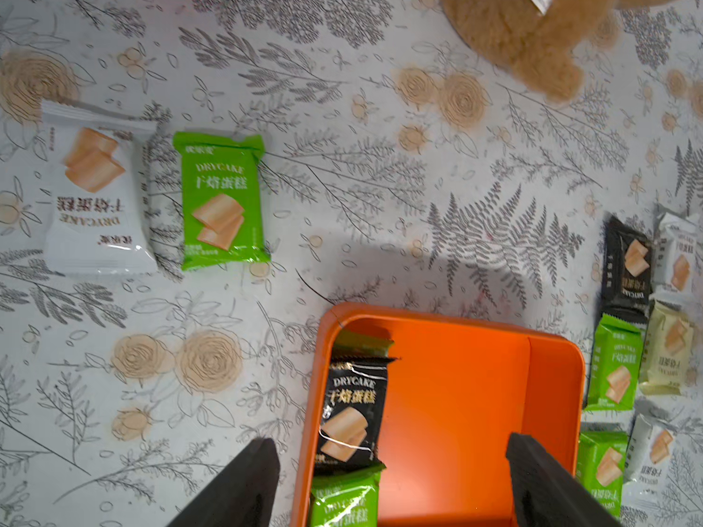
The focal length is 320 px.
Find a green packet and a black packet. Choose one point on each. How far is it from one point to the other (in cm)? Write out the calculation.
Green packet: pixel (219, 161), depth ~ 20.3 cm
Black packet: pixel (357, 375), depth ~ 20.6 cm
Gap across the image ~ 15.7 cm
Depth gap = 20.6 - 20.3 = 0.3 cm
Total distance = sqrt(gap across the image**2 + depth gap**2) = sqrt(15.7**2 + 0.3**2) = 15.7 cm
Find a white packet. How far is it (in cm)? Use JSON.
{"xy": [97, 238], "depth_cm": 18.5}
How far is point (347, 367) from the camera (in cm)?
20.4
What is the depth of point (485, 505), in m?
0.271
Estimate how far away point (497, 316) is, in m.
0.277
